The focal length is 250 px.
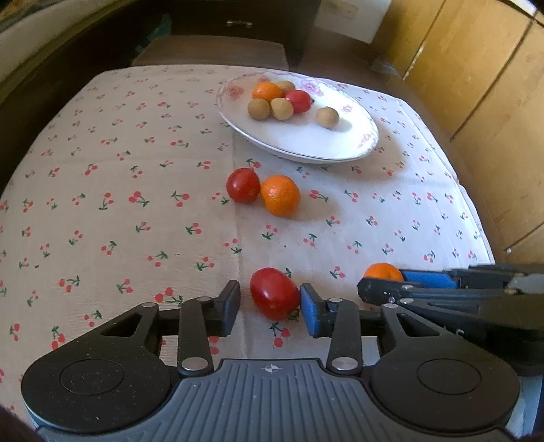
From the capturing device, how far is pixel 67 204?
170mm

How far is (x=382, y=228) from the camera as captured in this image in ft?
0.749

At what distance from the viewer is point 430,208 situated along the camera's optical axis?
0.260 meters

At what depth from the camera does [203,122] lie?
261mm

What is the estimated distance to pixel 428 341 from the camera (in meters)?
0.064

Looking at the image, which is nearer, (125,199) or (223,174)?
(125,199)

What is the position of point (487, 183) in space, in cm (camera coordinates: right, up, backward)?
(64.1, 14.0, -54.1)

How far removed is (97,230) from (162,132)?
0.129 meters

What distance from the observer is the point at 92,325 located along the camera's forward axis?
0.132 metres

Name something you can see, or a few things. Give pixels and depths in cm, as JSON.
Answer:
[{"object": "red tomato", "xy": [274, 294], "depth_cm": 14.4}, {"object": "white flowered plate", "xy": [306, 146], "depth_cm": 25.9}]

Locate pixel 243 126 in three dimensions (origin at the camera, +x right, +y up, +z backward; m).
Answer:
(-0.029, 0.110, -0.254)

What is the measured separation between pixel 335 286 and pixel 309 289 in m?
0.061

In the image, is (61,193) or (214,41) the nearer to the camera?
(61,193)

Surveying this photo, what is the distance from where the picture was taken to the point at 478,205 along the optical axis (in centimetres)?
58.2

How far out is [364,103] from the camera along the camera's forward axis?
0.361m

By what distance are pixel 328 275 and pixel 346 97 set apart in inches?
9.55

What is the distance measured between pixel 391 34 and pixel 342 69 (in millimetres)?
356

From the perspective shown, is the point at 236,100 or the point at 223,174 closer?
the point at 223,174
